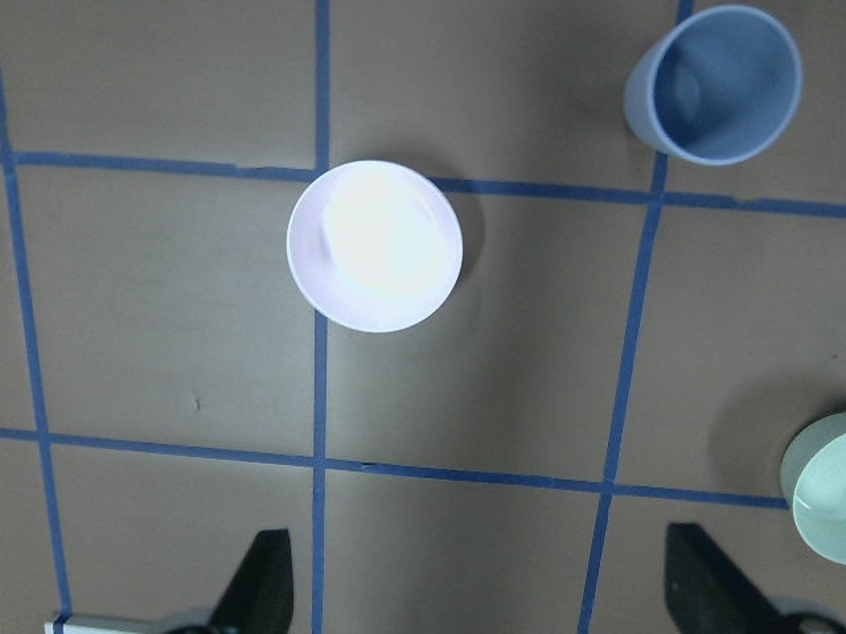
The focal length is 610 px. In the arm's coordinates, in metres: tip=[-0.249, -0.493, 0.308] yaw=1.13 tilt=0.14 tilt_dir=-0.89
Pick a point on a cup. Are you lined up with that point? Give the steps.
Cup: at (814, 456)
Where the gripper would land: (470, 296)
Offset right in the image ≈ 0.252 m
Offset up in the image ≈ -0.117 m
Image right, in the arm's axes = (cos(yaw), sin(yaw)) = (cos(1.13), sin(1.13)) = (0.427, 0.904)
Image up, in the arm's axes = (-sin(yaw), cos(yaw)) = (-0.904, 0.427)
Move = offset right × image right + offset up × image up = 0.252 × (0.427, 0.904) + (-0.117) × (-0.904, 0.427) = (0.213, 0.178) m
Target = tip + move = (-0.249, -0.493) + (0.213, 0.178) = (-0.036, -0.315) m
Length of the move = √(0.213² + 0.178²) = 0.278 m
Lined up (within 0.02 m)? 0.278 ≥ 0.02, so no
